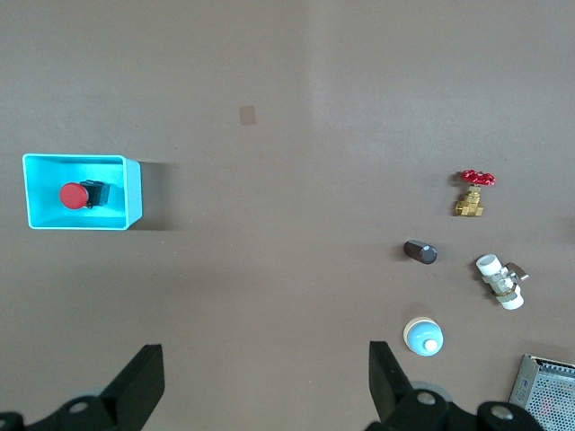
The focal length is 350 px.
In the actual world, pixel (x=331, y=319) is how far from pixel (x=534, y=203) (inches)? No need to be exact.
16 inches.
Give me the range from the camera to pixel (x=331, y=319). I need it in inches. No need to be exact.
24 inches.
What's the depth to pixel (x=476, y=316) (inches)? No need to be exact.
24 inches.
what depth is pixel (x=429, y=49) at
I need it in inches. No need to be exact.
21 inches.
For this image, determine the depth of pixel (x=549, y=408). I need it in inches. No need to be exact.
24 inches.
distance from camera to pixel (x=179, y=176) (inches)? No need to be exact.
22 inches.
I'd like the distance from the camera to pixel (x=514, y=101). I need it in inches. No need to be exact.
22 inches.
